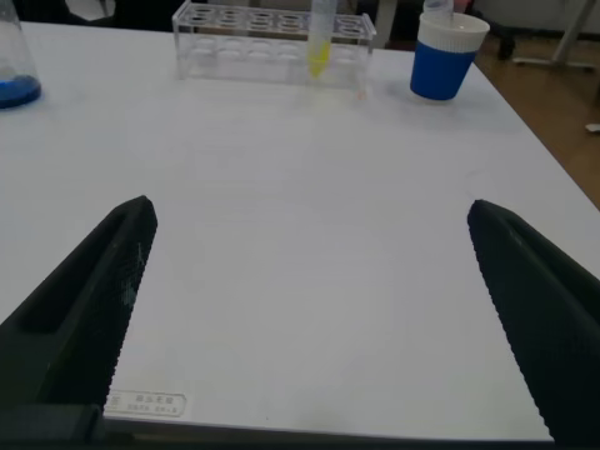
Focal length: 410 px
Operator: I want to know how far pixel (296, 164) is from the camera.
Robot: 15.4 inches
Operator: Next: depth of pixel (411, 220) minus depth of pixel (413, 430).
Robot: 5.1 inches
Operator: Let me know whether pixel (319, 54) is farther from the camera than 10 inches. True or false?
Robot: true
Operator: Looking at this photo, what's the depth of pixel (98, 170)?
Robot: 14.0 inches
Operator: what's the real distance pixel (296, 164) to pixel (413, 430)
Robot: 9.9 inches
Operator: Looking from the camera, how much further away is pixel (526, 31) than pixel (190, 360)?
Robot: 117.0 inches
